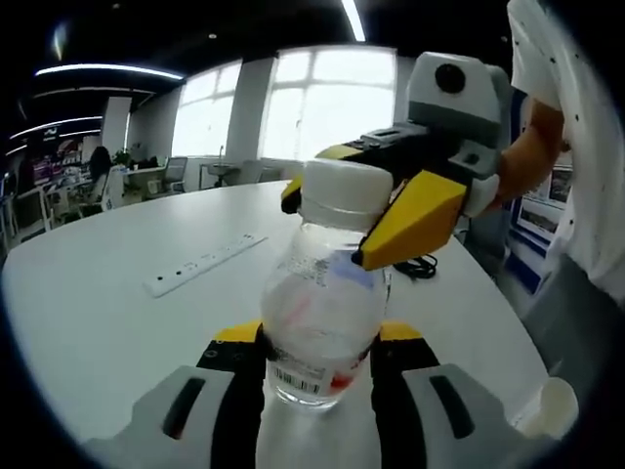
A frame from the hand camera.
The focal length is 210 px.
**Suppose the white power strip and the bottle at (322,305) traded spots. Would the white power strip then be farther from the camera than the bottle at (322,305)?**
no

**If you moved straight from the lens to each object at the same pace, which trip, to the white cap at (346,194) or the white power strip, would be quicker?**
the white cap

**If you tore the picture into two strips with a vertical tear separating the bottle at (322,305) from the white power strip, which strip would the bottle at (322,305) be on, the right or left strip?**
right

**Suppose a haze effect is added that grows stronger toward the top of the picture; which of the white power strip or the white cap at (346,194) looks hazier?**
the white cap

**A tool is carried from the white power strip straight over to the bottle at (322,305). Does it head left or right in the picture?**
right

